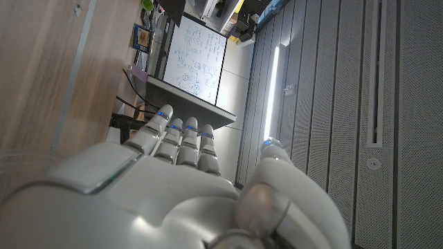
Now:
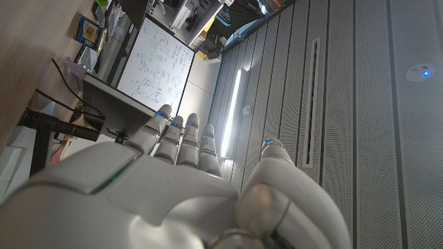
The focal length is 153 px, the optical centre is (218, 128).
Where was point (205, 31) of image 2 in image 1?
[236, 12]
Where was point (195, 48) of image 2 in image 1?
[227, 34]
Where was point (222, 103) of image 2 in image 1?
[260, 86]
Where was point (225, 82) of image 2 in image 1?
[262, 63]
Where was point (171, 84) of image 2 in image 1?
[207, 75]
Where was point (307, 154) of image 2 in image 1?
[374, 132]
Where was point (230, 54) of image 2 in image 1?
[265, 32]
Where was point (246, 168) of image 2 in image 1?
[293, 152]
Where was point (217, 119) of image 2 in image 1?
[256, 103]
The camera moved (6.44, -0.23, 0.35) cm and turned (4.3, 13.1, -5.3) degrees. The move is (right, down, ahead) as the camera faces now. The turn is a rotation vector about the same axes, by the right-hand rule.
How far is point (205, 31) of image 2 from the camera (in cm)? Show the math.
Match in image 1: (236, 12)
Lens distortion: small, but non-square pixels can throw off triangulation
Depth by eye ≈ 215.3 cm
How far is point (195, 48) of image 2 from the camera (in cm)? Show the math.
Match in image 1: (227, 34)
Lens distortion: small, but non-square pixels can throw off triangulation
Depth by eye ≈ 239.0 cm
